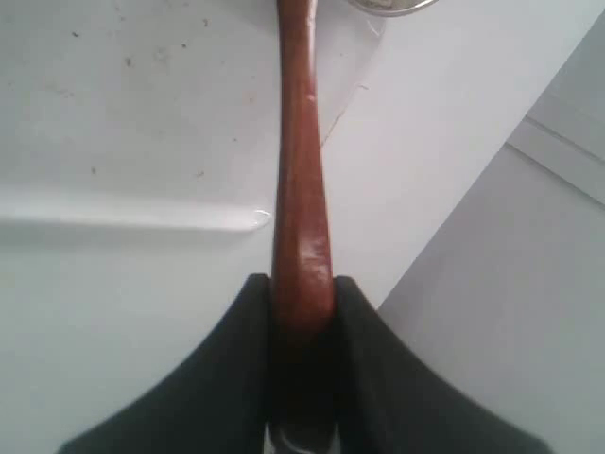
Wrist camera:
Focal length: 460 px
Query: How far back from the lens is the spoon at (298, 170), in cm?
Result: Somewhere near 10.3 centimeters.
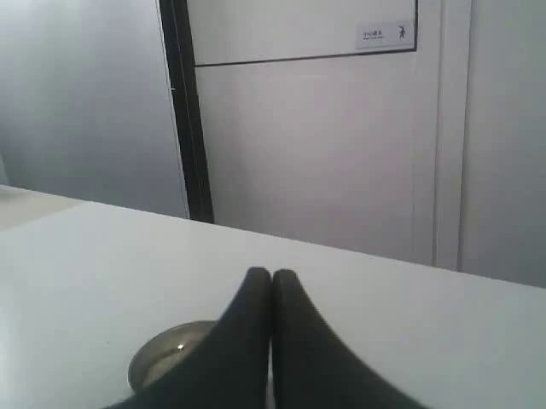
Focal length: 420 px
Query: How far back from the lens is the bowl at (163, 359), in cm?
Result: Somewhere near 50.5 centimeters.
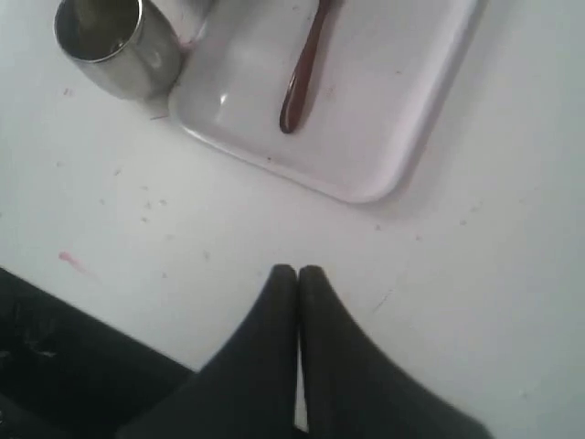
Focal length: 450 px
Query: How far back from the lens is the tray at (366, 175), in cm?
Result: Somewhere near 34.6 centimeters.
